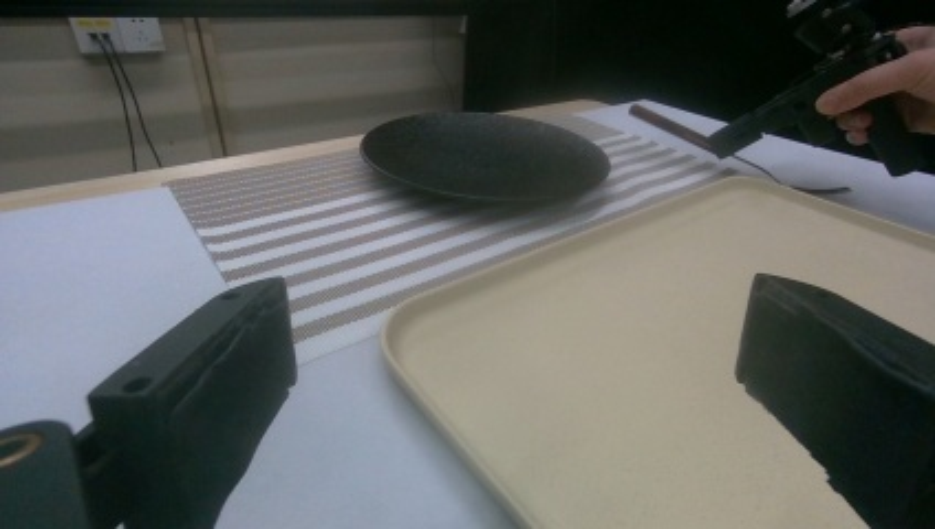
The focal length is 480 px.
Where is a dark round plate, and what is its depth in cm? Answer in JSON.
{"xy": [466, 155], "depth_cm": 42.9}
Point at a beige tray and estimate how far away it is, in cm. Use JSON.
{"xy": [563, 358], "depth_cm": 22.3}
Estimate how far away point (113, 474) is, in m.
0.056
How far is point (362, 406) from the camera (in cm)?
19.5
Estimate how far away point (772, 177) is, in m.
0.452
